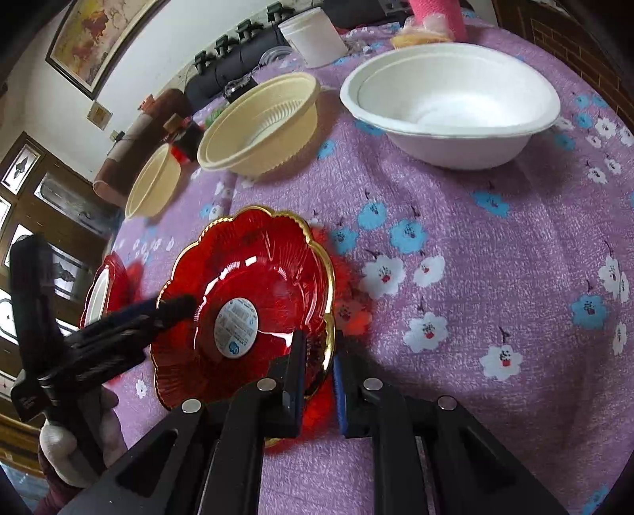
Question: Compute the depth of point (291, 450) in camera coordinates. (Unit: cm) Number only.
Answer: 11.0

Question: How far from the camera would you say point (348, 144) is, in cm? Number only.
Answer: 17.9

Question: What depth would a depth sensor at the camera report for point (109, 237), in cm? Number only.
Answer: 240.3

